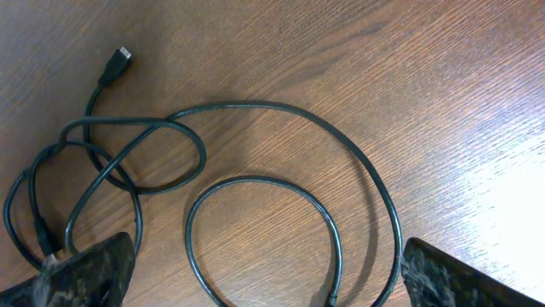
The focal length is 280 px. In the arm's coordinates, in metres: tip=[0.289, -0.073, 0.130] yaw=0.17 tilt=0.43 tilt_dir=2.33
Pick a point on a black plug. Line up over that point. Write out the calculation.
Black plug: pixel (117, 63)
Where the gripper would land: (312, 181)
Gap right in the picture ≈ -0.182 m
Gap up in the picture ≈ 0.103 m
Picture right, in the arm's axes = (cos(yaw), sin(yaw)) = (cos(0.17), sin(0.17)) = (0.986, 0.169)
Picture up, in the arm's axes = (-sin(yaw), cos(yaw)) = (-0.169, 0.986)
Move = gap right × picture right + gap up × picture up = -0.182 × (0.986, 0.169) + 0.103 × (-0.169, 0.986) = (-0.197, 0.071) m
Goal = tip + move = (0.289, -0.073) + (-0.197, 0.071) = (0.092, -0.002) m
Length of the move = √((-0.197)² + 0.071²) = 0.209 m
Lined up already (within 0.02 m)? 0.209 ≥ 0.02, so no
